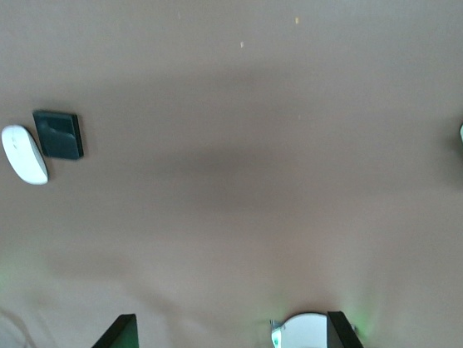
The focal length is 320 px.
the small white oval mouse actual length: 0.116 m
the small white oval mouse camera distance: 0.594 m
